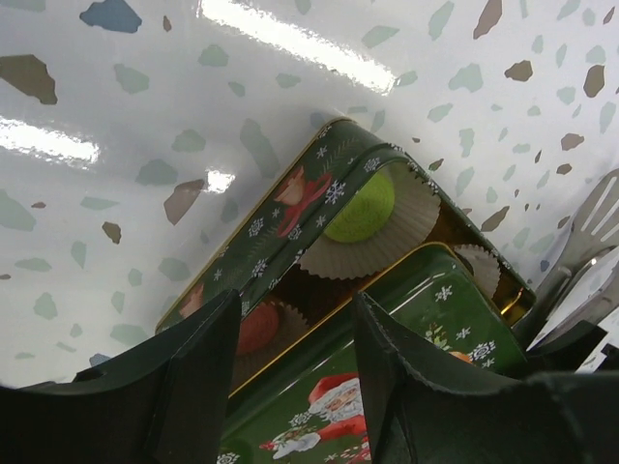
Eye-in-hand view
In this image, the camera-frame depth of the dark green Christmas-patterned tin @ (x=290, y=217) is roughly 168mm.
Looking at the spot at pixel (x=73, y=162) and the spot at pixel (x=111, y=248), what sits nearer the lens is the spot at pixel (x=73, y=162).
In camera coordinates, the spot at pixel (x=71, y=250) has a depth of 177mm.
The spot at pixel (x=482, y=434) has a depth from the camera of 45mm.
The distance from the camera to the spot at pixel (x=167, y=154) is 169mm.
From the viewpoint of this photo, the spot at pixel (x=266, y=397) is 175mm away.
